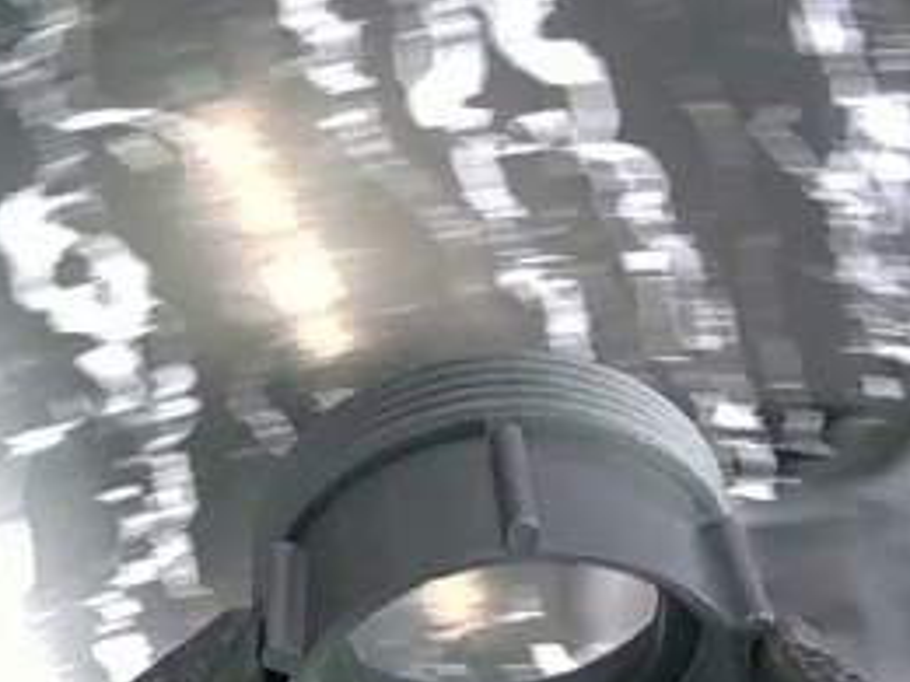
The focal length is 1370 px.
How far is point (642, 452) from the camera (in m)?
0.14
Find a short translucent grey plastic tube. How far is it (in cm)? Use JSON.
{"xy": [446, 470], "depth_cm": 13.6}
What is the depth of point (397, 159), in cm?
39.4
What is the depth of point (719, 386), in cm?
48.1
